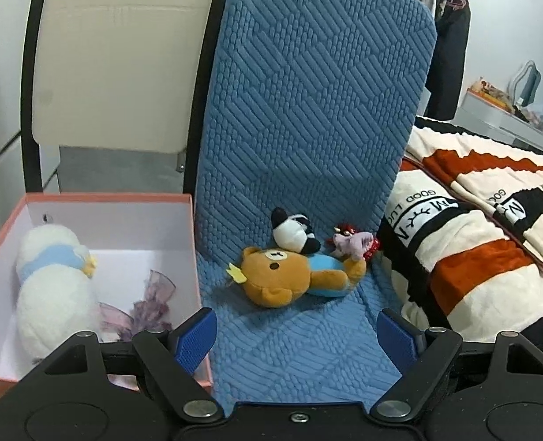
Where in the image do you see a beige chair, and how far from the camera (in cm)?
(120, 52), 45.1 cm

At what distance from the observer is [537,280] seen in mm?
459

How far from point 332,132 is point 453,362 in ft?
1.705

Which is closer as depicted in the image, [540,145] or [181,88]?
[181,88]

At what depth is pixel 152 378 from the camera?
0.071 m

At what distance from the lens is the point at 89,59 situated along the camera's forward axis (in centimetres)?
44.7

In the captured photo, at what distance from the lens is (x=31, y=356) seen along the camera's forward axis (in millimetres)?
303

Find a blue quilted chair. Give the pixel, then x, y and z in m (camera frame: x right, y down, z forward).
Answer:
(314, 132), at (0.071, -0.150, 0.549)

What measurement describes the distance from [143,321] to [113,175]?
1.121 m

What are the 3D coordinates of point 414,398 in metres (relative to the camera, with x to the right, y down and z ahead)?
(0.030, 0.038, 0.059)

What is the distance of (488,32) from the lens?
1865 mm

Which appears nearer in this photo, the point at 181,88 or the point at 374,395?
the point at 374,395

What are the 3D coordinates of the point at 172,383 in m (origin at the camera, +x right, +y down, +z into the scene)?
(-0.024, 0.038, 0.069)

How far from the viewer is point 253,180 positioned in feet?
1.877

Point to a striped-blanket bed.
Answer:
[521,237]

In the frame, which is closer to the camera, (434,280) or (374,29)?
(374,29)

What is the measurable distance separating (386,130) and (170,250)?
45.7 cm

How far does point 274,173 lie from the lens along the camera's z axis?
0.573m

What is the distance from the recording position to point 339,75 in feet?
1.661

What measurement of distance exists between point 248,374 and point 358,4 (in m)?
0.597
